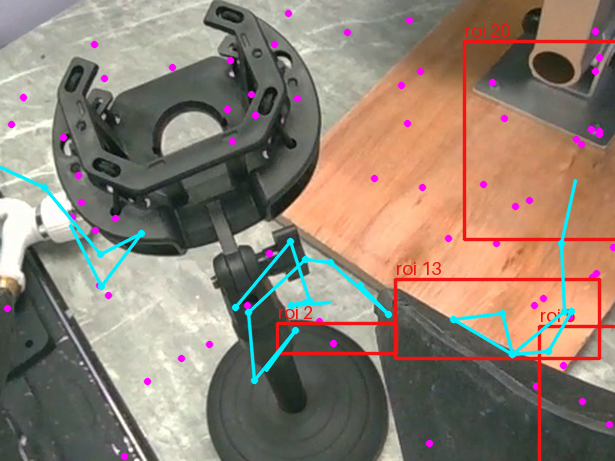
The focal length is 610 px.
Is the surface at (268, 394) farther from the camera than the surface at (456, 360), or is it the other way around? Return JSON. {"value": "surface at (268, 394)"}
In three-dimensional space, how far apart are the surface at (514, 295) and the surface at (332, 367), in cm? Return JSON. {"value_cm": 12.0}
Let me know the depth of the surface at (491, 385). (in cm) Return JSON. {"value_cm": 9.1}
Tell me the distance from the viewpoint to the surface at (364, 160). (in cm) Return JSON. {"value_cm": 46.3}
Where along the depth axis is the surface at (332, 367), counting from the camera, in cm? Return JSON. {"value_cm": 38.3}
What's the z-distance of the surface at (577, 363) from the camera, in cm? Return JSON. {"value_cm": 38.5}
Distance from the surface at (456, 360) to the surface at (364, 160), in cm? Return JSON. {"value_cm": 36.7}
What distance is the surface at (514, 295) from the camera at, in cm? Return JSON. {"value_cm": 39.8}
